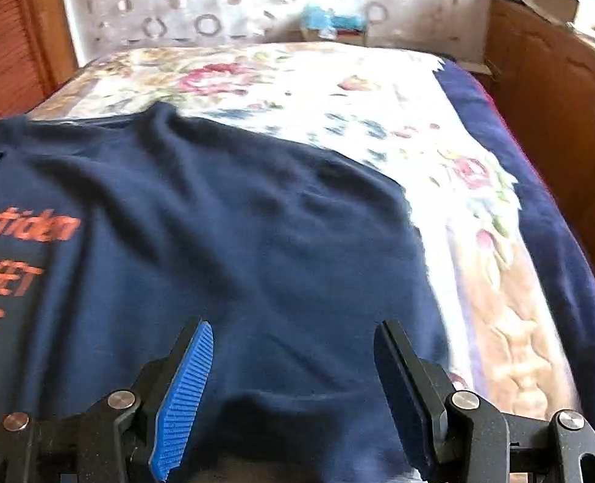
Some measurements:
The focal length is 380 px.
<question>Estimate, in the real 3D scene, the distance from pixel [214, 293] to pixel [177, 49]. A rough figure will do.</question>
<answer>Around 1.4 m</answer>
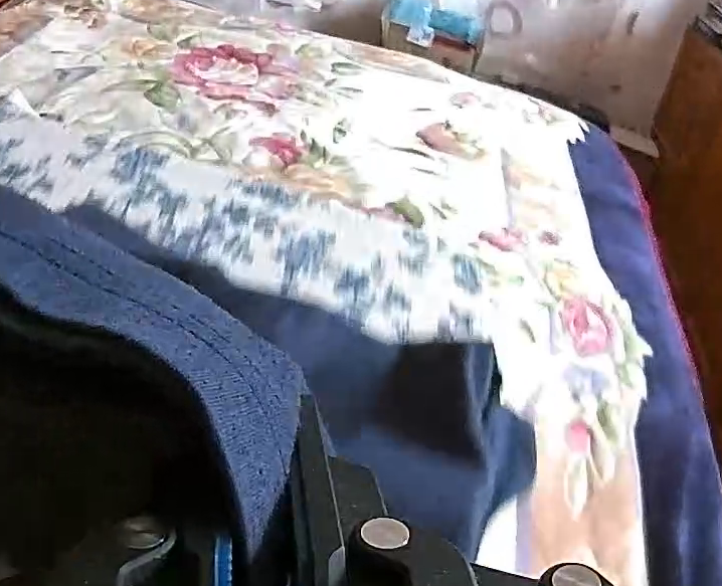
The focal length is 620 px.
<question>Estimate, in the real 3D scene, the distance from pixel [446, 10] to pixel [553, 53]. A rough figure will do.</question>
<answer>Around 0.4 m</answer>
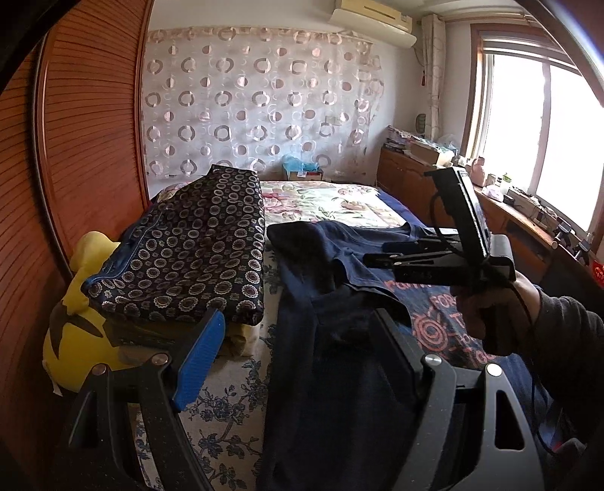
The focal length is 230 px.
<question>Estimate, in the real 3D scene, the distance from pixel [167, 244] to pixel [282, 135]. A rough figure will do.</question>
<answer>Around 1.9 m</answer>
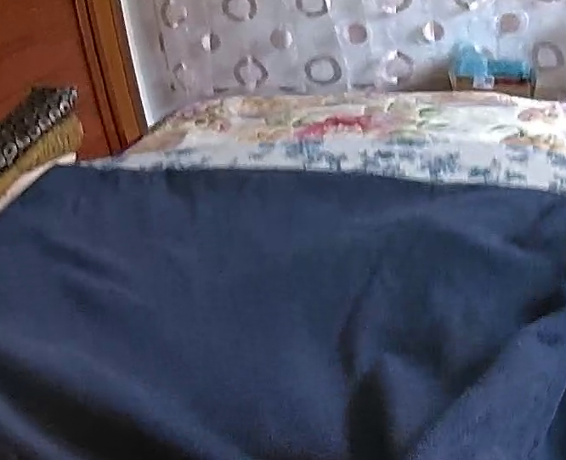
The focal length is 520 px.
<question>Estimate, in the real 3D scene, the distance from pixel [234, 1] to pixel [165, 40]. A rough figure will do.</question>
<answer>Around 0.4 m</answer>
